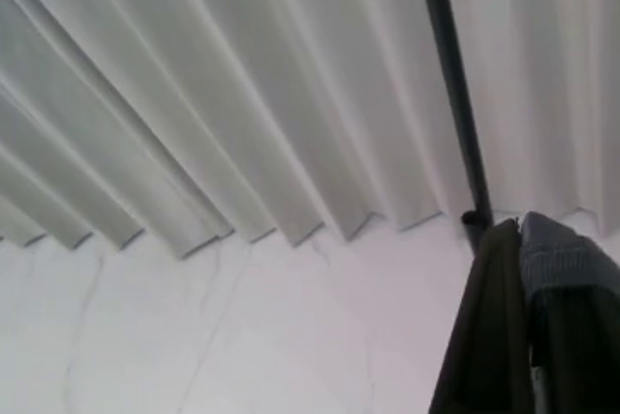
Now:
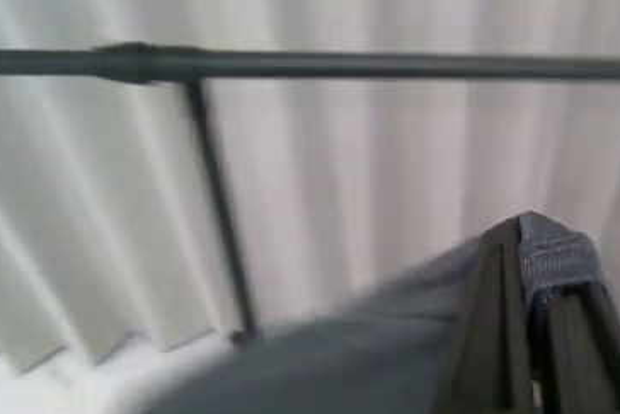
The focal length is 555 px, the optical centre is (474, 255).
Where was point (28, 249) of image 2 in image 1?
[288, 138]
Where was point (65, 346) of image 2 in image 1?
[323, 224]
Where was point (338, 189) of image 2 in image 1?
[566, 62]
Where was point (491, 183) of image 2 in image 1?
out of view
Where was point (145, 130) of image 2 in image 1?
[374, 11]
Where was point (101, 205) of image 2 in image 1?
[341, 92]
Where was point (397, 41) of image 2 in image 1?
out of view
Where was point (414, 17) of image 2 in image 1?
out of view
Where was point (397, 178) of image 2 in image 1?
out of view
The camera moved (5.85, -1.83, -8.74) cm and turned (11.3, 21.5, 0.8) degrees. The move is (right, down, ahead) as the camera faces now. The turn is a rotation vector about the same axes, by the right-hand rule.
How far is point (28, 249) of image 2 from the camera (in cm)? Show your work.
In image 1: (288, 138)
Lens distortion: too large to triangulate
Depth by eye ≈ 125.4 cm
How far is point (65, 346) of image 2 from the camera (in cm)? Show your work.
In image 1: (323, 224)
Lens distortion: small
With the camera's turn undone = (323, 224) rotated by (-11.3, -21.5, -0.8) degrees = (57, 345)
Shift in x = 57 - 65 = -8 px, too small to triangulate
Depth by eye ≈ 150.3 cm
